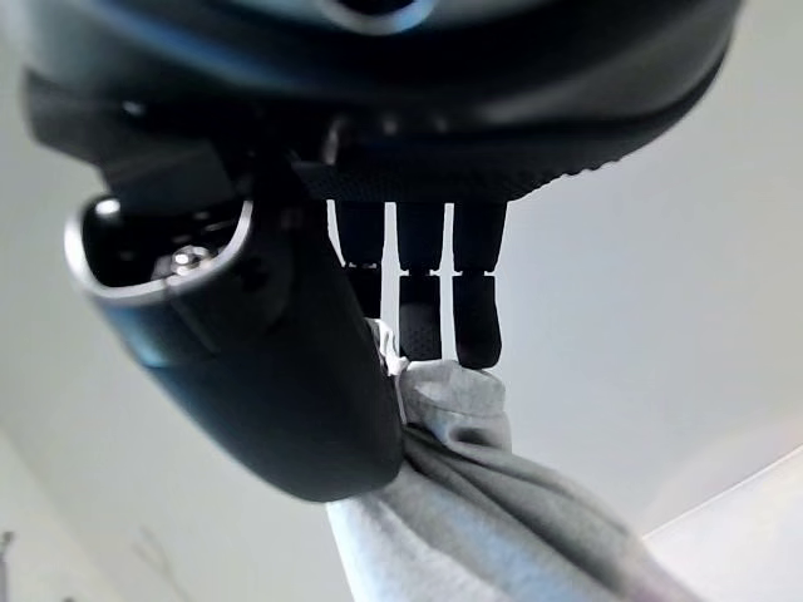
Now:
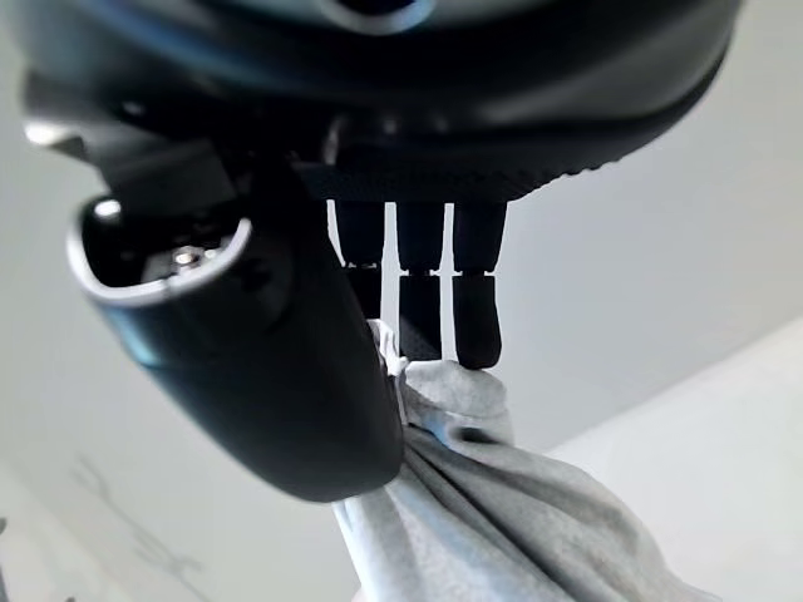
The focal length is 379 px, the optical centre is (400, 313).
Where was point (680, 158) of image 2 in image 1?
[767, 187]
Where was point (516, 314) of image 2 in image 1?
[591, 368]
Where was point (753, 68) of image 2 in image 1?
out of view
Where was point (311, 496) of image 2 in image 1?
on the gripper
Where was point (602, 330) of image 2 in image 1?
[701, 384]
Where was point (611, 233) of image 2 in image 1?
[696, 274]
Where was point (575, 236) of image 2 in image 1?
[652, 279]
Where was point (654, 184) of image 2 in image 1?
[740, 217]
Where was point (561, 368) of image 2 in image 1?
[654, 429]
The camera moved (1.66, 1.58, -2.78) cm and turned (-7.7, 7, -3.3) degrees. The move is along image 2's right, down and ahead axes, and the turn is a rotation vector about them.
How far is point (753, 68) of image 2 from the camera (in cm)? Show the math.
Same point in image 1: out of view, so can't triangulate
Estimated depth ≈ 43.3 cm
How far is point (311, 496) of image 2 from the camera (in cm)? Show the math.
Same point in image 1: it moves with the camera, so can't triangulate
Estimated depth ≈ 9.4 cm
